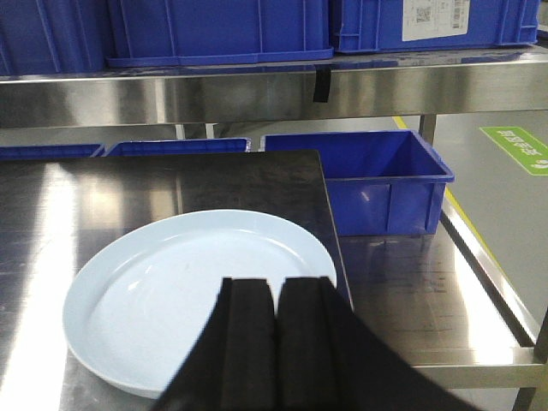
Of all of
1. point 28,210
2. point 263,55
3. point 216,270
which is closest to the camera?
point 216,270

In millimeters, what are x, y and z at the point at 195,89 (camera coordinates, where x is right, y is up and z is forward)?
(-91, 120, 499)

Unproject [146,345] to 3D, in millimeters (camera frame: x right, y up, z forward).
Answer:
(-84, -102, 282)

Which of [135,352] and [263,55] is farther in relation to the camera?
[263,55]

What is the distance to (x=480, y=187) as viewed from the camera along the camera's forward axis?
7.291 ft

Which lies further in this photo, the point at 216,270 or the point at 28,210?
the point at 28,210

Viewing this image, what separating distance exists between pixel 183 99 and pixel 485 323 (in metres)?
0.72

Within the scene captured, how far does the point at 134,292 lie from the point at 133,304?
13mm

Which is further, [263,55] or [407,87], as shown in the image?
[263,55]

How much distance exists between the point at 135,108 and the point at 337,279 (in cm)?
31.6

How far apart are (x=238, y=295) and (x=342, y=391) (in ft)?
0.12

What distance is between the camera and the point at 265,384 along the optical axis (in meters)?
0.08

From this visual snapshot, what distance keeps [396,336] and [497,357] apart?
0.17 m

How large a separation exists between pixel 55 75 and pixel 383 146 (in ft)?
2.82

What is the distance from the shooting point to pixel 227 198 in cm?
47.0

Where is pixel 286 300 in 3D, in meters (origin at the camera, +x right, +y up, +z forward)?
(0.003, -0.026, 0.102)

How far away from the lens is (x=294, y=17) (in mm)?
689

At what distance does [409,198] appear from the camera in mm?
1030

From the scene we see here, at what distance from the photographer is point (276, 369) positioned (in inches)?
3.22

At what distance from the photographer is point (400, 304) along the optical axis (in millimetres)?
913

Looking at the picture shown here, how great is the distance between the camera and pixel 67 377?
0.26 metres

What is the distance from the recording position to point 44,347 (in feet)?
0.94

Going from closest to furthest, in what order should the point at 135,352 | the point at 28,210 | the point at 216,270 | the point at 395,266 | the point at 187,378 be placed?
the point at 187,378
the point at 135,352
the point at 216,270
the point at 28,210
the point at 395,266
